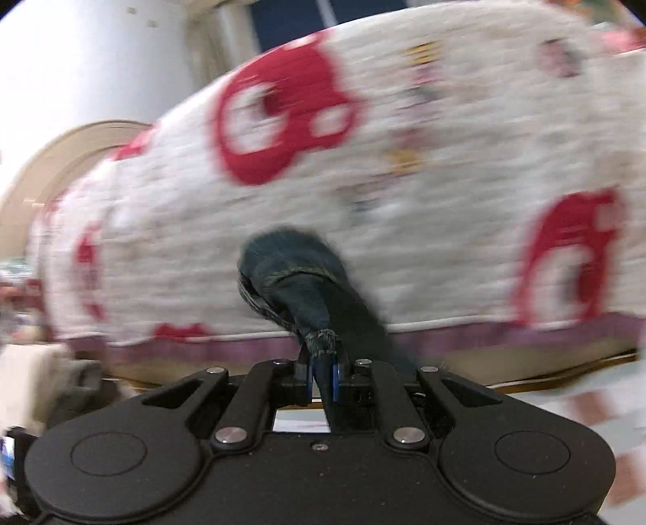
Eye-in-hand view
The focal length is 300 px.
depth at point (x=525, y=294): 12.6 inches
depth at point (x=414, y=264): 14.5 inches
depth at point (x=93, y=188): 21.1 inches
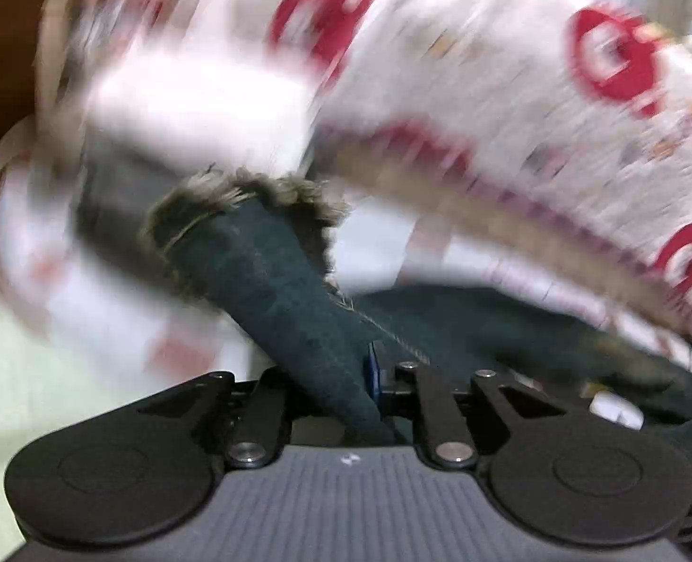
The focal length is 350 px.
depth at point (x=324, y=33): 22.2 inches
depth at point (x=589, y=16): 15.5 inches
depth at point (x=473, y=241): 25.4 inches
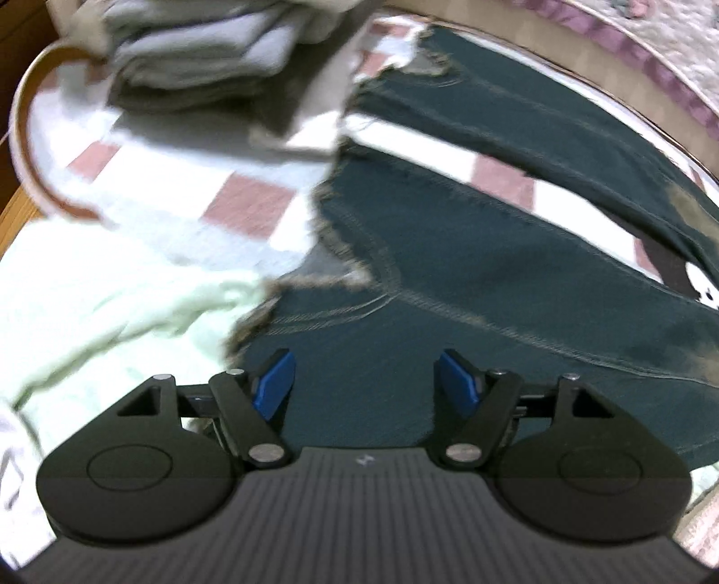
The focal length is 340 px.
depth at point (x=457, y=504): 1.8 inches
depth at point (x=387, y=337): 8.6 inches
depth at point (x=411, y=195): 10.7 inches
